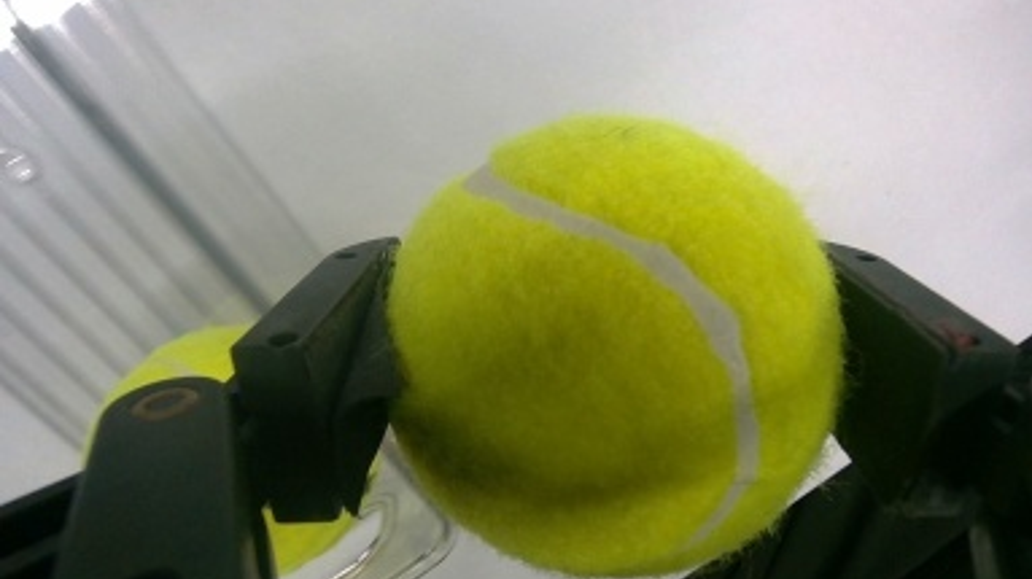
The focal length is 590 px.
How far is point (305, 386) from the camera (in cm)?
7.3
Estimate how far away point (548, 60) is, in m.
0.181
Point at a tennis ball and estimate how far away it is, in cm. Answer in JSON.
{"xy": [615, 319], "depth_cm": 7.4}
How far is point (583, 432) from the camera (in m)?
0.077
